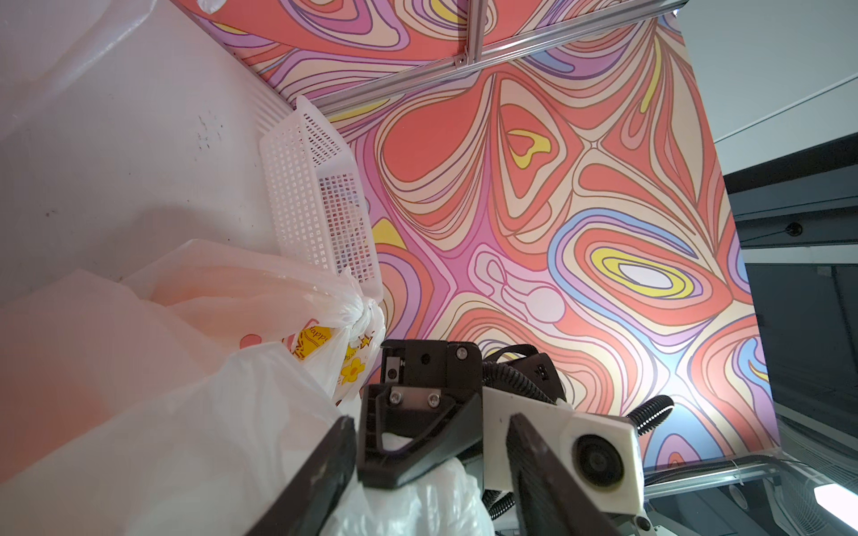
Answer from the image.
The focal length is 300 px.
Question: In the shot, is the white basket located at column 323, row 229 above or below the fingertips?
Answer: above

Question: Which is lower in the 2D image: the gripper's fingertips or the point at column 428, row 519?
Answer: the point at column 428, row 519

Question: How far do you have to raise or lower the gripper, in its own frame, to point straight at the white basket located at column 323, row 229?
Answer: down 8.6 centimetres

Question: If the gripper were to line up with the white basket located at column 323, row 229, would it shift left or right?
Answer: left

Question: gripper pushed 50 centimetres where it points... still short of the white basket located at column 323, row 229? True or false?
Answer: false

